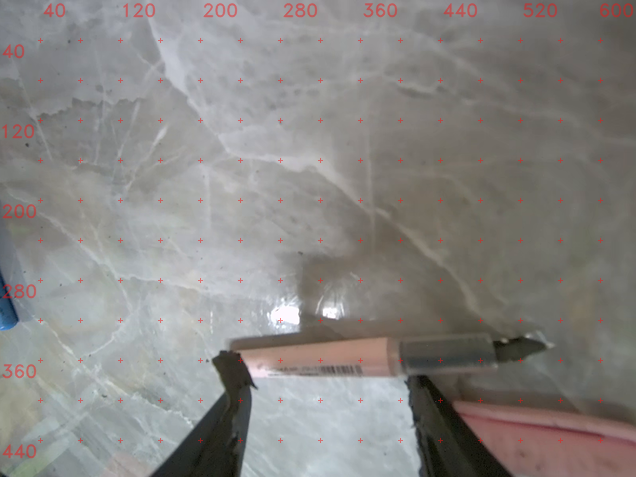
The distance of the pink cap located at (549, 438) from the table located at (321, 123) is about 112 mm.
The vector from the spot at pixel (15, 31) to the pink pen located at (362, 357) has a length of 209 mm.
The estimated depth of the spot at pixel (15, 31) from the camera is 134 mm.
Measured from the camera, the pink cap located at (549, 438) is 76 mm away.
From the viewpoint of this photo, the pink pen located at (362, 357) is 92 mm away.
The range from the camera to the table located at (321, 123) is 87 mm.
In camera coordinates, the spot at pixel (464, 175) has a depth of 74 mm.
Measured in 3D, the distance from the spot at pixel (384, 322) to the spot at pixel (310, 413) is 57 mm.
